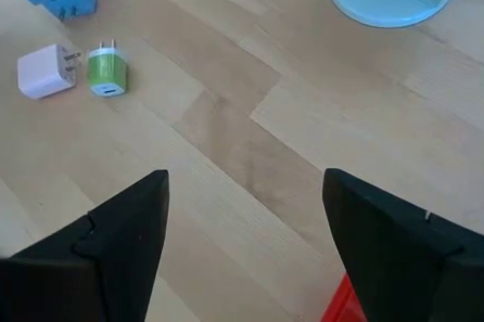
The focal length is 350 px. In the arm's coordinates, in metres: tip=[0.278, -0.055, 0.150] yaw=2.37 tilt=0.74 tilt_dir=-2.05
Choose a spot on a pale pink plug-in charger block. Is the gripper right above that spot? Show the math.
Pale pink plug-in charger block: at (47, 72)
Spot straight below the gripper: (289, 224)
Error right in the image ≈ -0.209 m
Error up in the image ≈ 0.136 m
Image right, in the arm's axes = (cos(yaw), sin(yaw)) = (cos(2.37), sin(2.37)) = (-0.717, 0.697)
Image up, in the arm's axes = (-sin(yaw), cos(yaw)) = (-0.697, -0.717)
Move = error right · image right + error up · image up = -0.209 · (-0.717, 0.697) + 0.136 · (-0.697, -0.717) = (0.055, -0.243) m
Goal = tip + move = (0.278, -0.055) + (0.055, -0.243) = (0.333, -0.298) m
Distance to move = √(0.055² + (-0.243)²) = 0.249 m
Lined up (within 0.02 m)? 0.249 ≥ 0.02, so no
